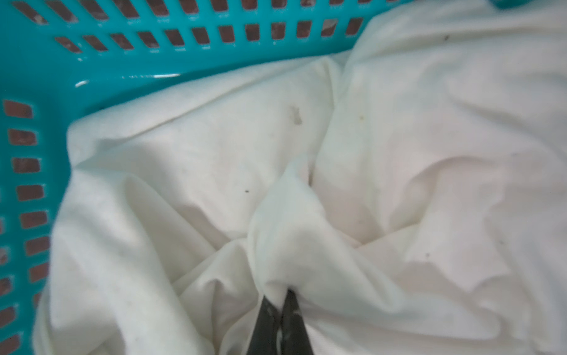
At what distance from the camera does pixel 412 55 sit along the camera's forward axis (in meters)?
0.072

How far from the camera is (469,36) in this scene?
7.3 cm

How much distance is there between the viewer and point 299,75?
89mm

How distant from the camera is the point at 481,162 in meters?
0.075

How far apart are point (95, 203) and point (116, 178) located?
1.1cm

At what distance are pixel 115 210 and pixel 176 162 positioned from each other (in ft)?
0.090

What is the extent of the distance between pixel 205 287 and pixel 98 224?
47 millimetres

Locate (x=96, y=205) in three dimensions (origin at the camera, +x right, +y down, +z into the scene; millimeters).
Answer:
(-71, 10, 77)

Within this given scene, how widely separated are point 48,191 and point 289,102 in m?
0.105

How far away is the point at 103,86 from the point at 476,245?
0.166m

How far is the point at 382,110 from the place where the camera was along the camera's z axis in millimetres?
75

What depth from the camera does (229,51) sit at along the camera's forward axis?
0.089m

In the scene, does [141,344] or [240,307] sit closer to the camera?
[141,344]

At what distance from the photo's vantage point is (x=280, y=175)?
3.58 inches

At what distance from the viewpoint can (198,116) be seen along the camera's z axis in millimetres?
86

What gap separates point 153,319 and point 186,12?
104 millimetres

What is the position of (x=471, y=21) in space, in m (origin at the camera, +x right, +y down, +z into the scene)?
(0.062, -0.048, 0.072)

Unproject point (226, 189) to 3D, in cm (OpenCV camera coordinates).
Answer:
(-2.5, 0.5, 9.2)

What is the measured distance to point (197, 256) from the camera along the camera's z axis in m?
0.094
